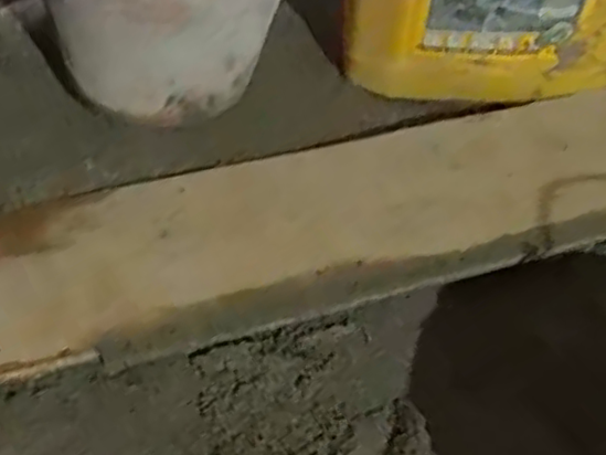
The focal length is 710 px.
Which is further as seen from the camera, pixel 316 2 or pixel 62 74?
pixel 316 2

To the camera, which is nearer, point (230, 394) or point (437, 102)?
point (230, 394)

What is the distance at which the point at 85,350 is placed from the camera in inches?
16.36

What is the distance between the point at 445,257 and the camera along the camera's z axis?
50.0 cm

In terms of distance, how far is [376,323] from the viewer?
499 mm

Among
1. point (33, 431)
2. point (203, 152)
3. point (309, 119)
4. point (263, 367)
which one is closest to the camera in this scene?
point (33, 431)

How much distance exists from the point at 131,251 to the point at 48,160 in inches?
4.98

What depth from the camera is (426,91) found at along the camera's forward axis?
661mm

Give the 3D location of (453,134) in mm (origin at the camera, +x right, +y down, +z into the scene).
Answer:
(114, -72, 596)

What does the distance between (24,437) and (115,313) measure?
9.3 centimetres

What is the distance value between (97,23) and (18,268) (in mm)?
183

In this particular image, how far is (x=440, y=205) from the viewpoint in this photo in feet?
1.764

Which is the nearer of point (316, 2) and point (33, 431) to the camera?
point (33, 431)

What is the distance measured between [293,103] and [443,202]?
0.710 ft

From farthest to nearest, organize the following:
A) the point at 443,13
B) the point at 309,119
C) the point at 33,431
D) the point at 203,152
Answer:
the point at 309,119
the point at 443,13
the point at 203,152
the point at 33,431

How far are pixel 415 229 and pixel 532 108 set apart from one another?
0.193 meters

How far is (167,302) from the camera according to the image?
0.448 meters

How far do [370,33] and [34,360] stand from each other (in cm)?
40.3

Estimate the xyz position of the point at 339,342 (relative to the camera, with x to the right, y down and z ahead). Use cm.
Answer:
(2.2, 7.7, 47.9)

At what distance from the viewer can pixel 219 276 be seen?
0.473 meters

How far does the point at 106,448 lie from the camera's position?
0.397m

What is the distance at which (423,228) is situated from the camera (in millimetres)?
523

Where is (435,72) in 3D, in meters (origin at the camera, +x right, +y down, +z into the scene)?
(0.109, -0.133, 0.652)
